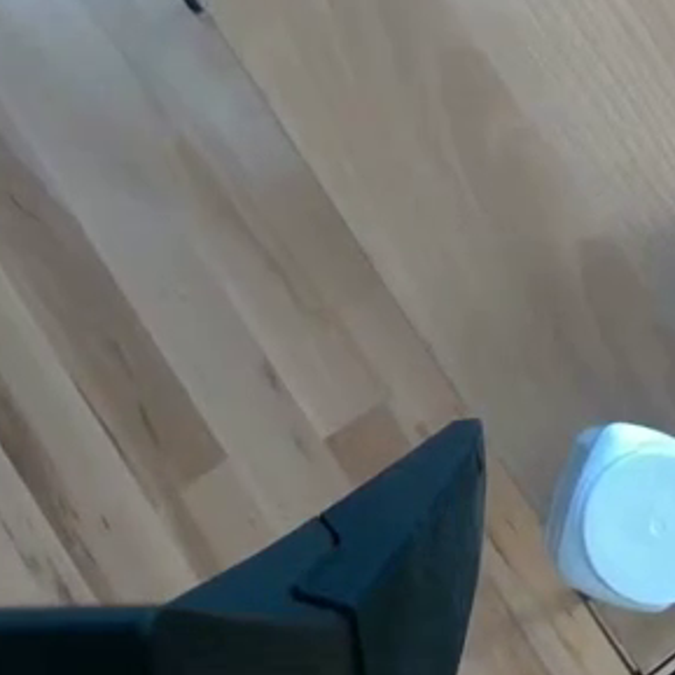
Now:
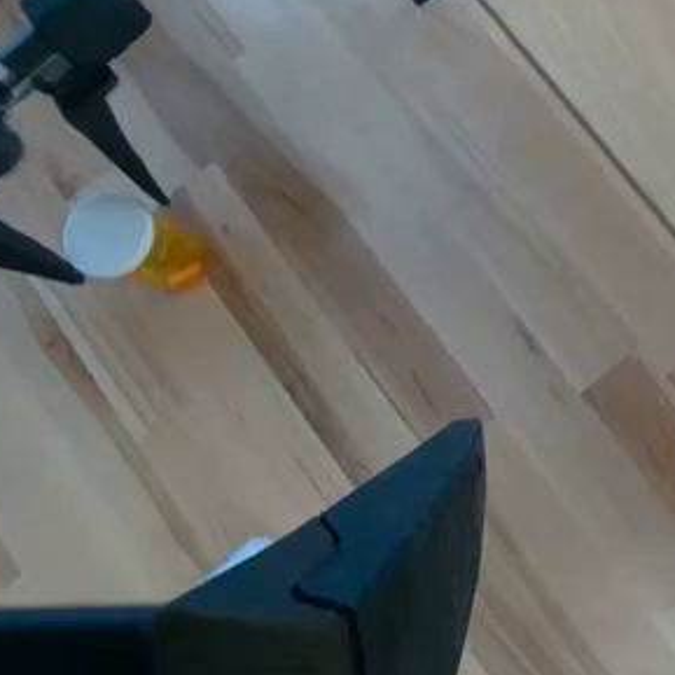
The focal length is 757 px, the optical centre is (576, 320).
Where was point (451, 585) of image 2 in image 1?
on the gripper
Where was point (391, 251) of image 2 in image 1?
[130, 271]
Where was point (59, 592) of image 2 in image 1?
out of view
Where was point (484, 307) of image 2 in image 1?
[230, 341]
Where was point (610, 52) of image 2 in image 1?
[346, 104]
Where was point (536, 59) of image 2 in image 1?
[265, 100]
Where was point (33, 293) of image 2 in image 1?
out of view
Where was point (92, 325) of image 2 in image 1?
out of view
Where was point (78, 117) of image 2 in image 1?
out of view
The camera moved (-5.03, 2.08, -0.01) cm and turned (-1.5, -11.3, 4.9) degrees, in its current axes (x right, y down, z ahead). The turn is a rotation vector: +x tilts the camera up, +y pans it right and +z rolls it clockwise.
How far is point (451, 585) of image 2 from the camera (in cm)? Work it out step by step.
Same point in image 1: it moves with the camera, so can't triangulate
Depth by eye ≈ 8.5 cm
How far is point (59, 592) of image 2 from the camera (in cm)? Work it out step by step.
Same point in image 1: out of view, so can't triangulate
Depth by eye ≈ 42.6 cm
